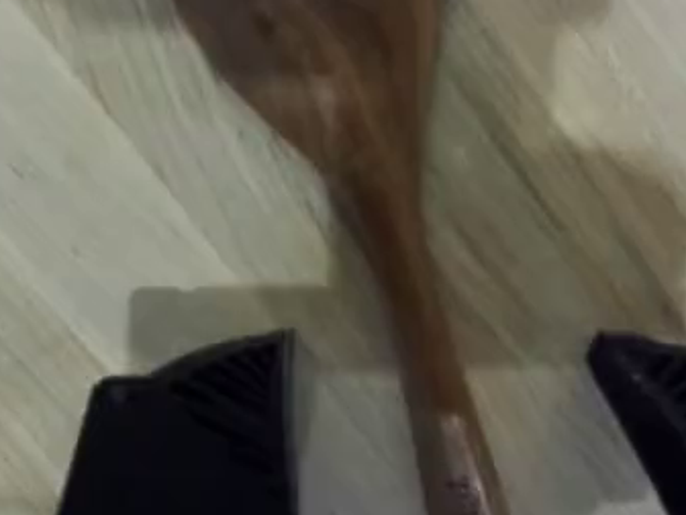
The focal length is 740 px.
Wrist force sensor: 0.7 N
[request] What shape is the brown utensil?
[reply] It has a long, thin handle that widens into a broad head.
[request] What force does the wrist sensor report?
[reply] 0.7 N
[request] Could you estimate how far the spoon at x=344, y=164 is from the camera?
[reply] 7.4 in
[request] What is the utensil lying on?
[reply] a pale, wood-grained surface
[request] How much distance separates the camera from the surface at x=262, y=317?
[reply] 8.0 in
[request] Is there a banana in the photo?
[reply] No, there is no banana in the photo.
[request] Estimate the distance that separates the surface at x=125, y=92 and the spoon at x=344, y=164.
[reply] 2.3 in
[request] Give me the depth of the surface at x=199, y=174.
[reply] 7.6 in
